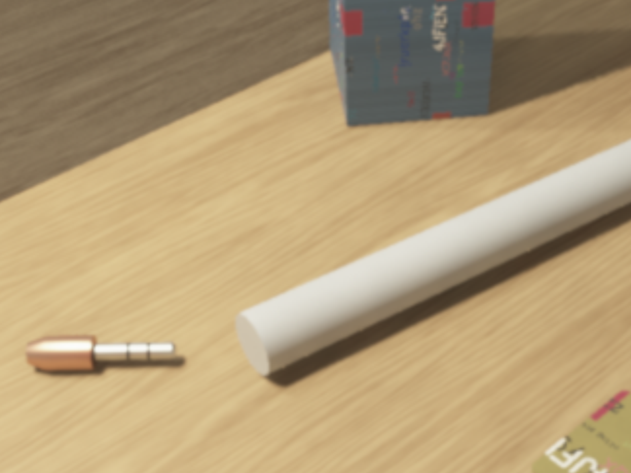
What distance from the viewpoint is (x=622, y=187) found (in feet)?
1.63

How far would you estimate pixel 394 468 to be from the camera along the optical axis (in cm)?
41.1

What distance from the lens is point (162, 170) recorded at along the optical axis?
0.55 metres

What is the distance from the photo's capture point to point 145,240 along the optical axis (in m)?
0.51

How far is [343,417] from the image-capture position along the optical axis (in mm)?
430

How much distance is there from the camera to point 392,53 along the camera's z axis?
0.54 meters

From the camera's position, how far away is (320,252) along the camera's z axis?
1.641 ft
